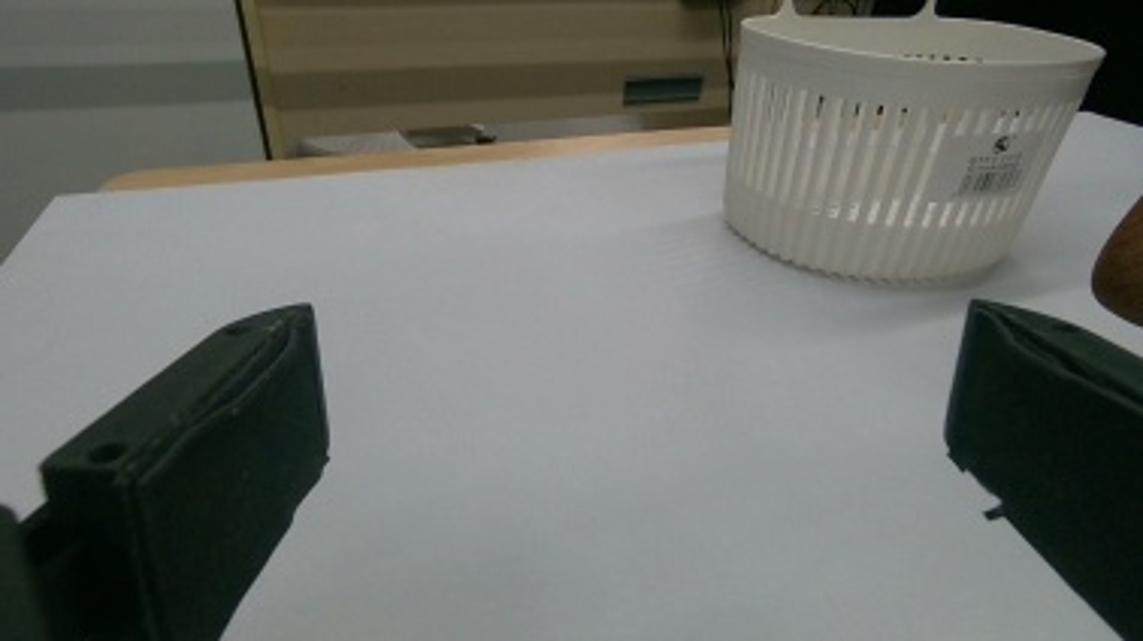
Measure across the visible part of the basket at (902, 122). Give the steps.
True span: about 15.0 cm
Edges: (742, 38), (1041, 184)
Span in the image = sqrt((1041 - 742)^2 + (184 - 38)^2) = 333 px
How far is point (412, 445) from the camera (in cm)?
20.4
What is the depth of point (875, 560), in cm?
17.3
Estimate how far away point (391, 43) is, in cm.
133.3
